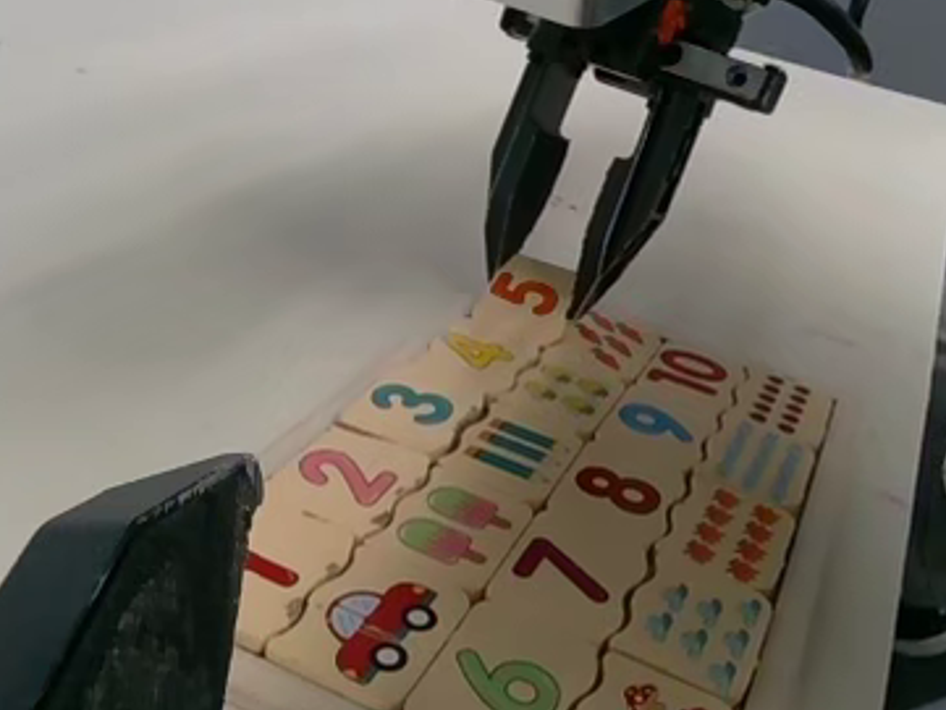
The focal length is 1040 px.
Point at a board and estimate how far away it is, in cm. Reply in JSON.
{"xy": [554, 637], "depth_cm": 21.0}
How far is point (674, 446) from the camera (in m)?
0.28
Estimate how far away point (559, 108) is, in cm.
33.9
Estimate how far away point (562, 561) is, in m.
0.23
